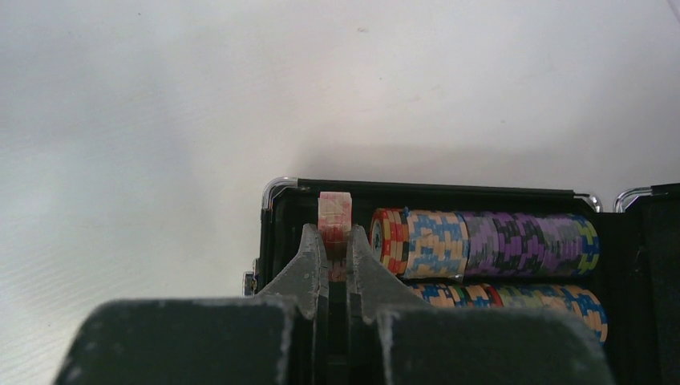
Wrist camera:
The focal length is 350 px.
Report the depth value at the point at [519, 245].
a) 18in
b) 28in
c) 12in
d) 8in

d

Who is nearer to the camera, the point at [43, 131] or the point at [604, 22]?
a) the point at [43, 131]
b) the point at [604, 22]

a

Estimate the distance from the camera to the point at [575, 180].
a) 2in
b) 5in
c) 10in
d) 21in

c

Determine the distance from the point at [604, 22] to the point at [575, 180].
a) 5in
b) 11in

a

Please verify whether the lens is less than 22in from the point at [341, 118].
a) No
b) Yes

b

